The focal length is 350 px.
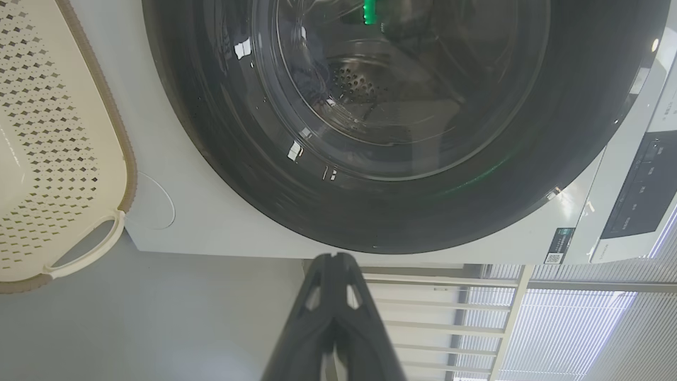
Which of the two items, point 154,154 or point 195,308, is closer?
point 154,154

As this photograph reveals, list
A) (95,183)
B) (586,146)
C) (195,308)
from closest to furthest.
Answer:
(586,146), (95,183), (195,308)

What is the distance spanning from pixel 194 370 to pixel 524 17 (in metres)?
0.884

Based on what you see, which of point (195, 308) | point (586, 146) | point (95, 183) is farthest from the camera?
point (195, 308)

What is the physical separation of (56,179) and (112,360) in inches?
12.25

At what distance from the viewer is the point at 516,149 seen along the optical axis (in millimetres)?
363

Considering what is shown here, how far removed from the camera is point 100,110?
0.400 m

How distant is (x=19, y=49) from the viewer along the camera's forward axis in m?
0.361

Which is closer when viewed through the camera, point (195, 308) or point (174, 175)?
point (174, 175)

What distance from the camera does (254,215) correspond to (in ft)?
1.625

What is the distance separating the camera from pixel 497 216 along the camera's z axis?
38.6cm

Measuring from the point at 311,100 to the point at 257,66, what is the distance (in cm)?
7.3

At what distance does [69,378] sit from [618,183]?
2.470ft

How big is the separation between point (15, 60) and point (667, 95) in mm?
682

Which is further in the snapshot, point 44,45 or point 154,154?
point 154,154

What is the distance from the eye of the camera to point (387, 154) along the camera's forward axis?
1.413 feet

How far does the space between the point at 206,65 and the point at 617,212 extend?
50.0 centimetres

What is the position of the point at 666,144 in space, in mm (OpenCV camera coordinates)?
(351, -49, 349)

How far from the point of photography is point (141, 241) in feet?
1.855

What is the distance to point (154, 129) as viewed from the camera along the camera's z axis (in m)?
0.443

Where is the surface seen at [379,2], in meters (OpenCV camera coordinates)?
(0.044, -0.199, 0.366)

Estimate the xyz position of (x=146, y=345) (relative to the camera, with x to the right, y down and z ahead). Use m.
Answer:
(-0.353, 0.287, 0.617)

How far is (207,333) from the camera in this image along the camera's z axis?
0.824 metres
